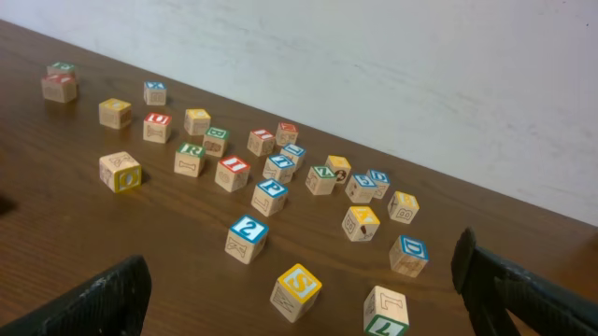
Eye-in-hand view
Question: Approaching the block at (x=297, y=286) to sweep it over to the blue-lettered cube at (x=407, y=255): come at it from the left or right, in camera terms? Return JSON.
Answer: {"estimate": "left"}

Question: Suppose the planner mirrors the frame horizontally. Which side, left or right, holds the blue-lettered cube at (x=407, y=255)? Return JSON.
Answer: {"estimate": "left"}

